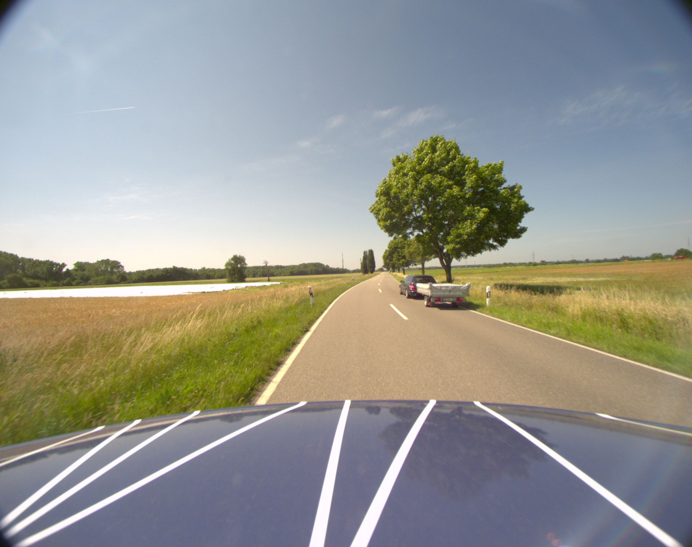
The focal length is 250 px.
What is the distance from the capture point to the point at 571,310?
7874mm

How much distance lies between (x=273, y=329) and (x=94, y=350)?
4777mm

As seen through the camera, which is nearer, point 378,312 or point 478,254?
point 378,312

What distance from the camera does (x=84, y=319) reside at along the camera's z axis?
15688 mm

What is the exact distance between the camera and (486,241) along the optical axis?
17.0 metres

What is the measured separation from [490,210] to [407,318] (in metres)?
15.1

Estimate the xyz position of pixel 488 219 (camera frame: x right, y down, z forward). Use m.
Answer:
(9.90, -3.74, 17.32)

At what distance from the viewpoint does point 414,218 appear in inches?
799

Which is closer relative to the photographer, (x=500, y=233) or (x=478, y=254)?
(x=500, y=233)

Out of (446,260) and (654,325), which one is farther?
(446,260)

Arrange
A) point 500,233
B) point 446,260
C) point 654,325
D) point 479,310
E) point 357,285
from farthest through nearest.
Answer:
point 357,285
point 446,260
point 500,233
point 479,310
point 654,325

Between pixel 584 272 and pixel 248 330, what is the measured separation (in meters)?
66.9

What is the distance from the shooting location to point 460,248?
17.2 meters

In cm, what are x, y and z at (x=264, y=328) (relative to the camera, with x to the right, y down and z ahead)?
(-240, 164, 750)

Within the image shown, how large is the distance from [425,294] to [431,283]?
2.02 m

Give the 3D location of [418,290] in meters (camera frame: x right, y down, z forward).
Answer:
(3.64, 0.85, 12.49)

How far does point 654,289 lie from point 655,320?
18.6m

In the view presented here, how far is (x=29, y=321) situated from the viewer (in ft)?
51.8

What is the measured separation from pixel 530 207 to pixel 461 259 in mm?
5943

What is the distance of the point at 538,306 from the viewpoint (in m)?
9.50

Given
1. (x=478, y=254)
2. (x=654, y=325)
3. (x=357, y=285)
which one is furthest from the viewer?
(x=357, y=285)

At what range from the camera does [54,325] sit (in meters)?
13.2

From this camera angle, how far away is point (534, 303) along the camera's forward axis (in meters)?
9.85
